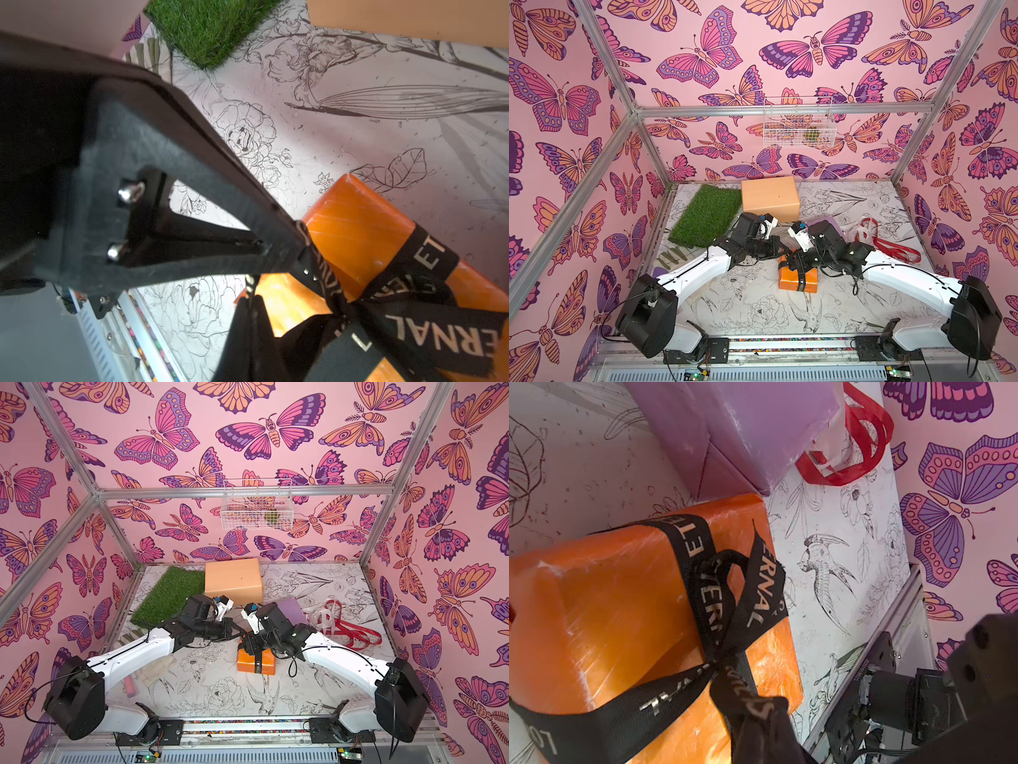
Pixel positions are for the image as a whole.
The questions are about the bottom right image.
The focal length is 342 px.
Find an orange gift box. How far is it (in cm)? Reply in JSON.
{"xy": [615, 633], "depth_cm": 13.8}
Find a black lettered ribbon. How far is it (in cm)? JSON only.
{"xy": [721, 607], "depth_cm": 17.3}
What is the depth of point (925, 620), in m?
0.690
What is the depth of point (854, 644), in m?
0.468
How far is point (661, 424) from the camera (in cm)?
23.6
